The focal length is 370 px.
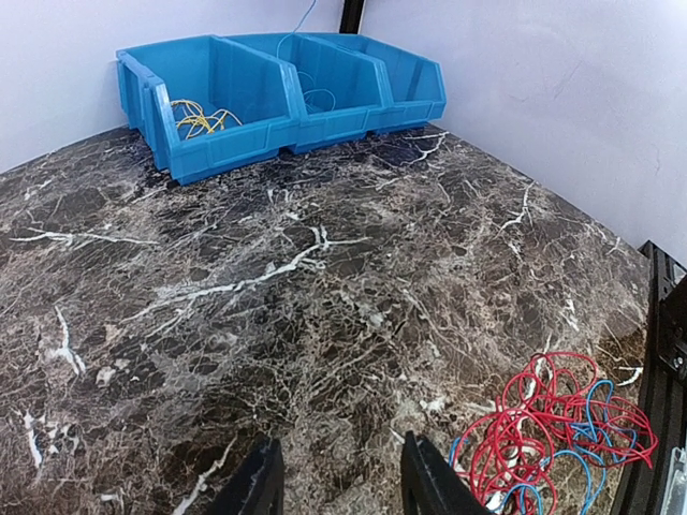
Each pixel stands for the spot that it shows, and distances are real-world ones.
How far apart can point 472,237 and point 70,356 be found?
38.8 centimetres

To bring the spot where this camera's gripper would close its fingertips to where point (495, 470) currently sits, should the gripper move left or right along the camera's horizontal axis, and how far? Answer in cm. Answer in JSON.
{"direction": "right", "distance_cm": 10.3}

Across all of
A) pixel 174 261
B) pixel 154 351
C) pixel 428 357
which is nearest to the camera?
pixel 154 351

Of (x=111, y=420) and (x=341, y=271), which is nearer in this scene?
(x=111, y=420)

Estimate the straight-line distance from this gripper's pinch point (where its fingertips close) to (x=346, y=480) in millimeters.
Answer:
120

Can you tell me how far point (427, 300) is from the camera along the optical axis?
0.987 ft

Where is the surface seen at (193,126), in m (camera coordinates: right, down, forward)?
(-0.180, -0.170, 0.426)

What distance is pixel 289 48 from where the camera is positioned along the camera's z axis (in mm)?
554

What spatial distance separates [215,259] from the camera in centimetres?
29.8

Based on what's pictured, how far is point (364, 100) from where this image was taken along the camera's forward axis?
488 millimetres

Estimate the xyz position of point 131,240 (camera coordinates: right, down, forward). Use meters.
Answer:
(-0.183, -0.016, 0.297)

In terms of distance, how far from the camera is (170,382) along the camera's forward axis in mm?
213

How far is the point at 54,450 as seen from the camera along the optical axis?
158mm

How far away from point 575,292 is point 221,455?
37.2 centimetres

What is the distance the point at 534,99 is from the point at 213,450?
26.16 inches

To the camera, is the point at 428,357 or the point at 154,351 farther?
the point at 428,357

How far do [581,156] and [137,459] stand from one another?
70.1 cm

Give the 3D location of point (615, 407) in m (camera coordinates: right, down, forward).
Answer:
(0.245, 0.129, 0.238)

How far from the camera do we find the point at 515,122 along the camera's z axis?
1.890 feet

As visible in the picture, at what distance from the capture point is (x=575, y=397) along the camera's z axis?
24.3 centimetres

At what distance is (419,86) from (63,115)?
56.6 centimetres

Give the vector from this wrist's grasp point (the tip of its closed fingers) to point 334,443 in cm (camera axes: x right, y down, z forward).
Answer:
(-0.3, 5.7, 11.1)

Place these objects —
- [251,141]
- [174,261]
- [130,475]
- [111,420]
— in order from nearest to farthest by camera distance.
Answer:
[130,475]
[111,420]
[174,261]
[251,141]

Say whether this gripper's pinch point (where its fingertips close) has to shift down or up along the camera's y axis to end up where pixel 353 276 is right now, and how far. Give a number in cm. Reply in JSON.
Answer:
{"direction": "up", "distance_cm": 4.0}

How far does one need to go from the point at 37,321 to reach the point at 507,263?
0.436 meters

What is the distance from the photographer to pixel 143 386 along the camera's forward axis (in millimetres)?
206

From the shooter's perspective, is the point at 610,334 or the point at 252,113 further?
the point at 252,113
